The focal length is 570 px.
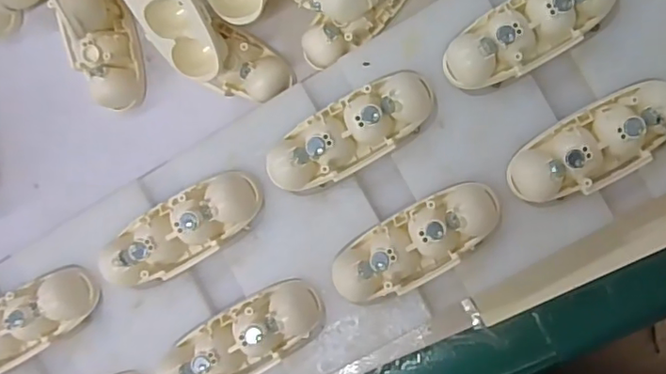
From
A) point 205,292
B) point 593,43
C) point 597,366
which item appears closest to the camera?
point 593,43

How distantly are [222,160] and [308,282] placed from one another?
0.055 meters

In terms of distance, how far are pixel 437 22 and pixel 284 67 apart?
0.206 ft

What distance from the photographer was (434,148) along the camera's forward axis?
0.664 feet

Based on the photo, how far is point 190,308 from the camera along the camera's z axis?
234 millimetres

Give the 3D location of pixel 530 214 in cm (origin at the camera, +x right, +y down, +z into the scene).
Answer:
(7.0, 1.0, 19.5)

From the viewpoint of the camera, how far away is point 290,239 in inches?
8.61

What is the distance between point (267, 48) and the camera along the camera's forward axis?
0.233 m

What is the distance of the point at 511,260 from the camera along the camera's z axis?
0.645 ft

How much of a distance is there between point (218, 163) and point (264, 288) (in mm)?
49

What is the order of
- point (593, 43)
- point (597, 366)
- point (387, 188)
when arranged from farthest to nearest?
1. point (597, 366)
2. point (387, 188)
3. point (593, 43)

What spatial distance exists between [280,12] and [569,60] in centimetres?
11.4

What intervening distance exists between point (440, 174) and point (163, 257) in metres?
0.104

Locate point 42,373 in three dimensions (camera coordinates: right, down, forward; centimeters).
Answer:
(-11.1, 7.2, 25.3)

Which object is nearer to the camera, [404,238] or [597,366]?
[404,238]

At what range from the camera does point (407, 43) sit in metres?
0.199

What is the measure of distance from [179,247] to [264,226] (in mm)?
31

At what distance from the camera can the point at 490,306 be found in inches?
8.73

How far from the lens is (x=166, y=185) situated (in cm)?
23.0

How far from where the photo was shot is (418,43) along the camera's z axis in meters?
0.198

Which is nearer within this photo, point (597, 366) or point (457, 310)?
point (457, 310)

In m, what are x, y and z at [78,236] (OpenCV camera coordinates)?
(-0.097, 0.018, 0.245)

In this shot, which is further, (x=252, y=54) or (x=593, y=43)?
(x=252, y=54)
